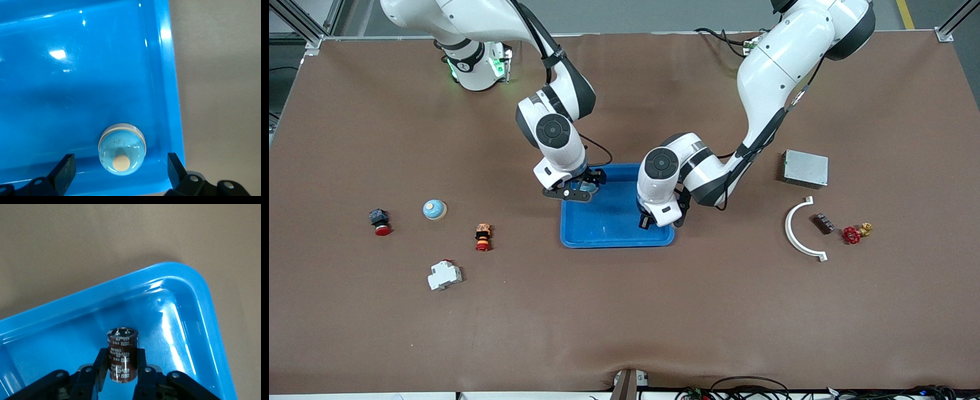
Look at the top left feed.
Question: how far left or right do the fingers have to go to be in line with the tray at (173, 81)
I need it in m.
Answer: 0.06 m to the right.

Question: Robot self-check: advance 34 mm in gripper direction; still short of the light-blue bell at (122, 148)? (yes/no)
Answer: No.

